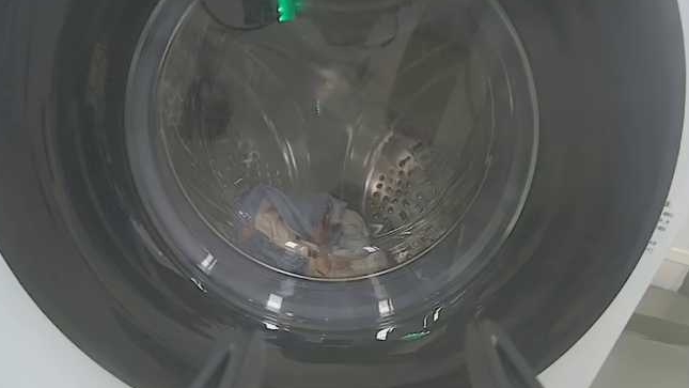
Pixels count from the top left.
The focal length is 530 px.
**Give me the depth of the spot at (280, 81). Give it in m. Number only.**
0.389

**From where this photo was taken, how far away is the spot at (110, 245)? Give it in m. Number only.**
0.373

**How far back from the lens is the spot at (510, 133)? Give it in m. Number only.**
0.376

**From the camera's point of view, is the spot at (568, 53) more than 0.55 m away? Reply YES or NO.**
NO

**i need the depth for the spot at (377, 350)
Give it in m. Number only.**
0.408

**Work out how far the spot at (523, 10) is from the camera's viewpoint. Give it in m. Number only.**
0.333

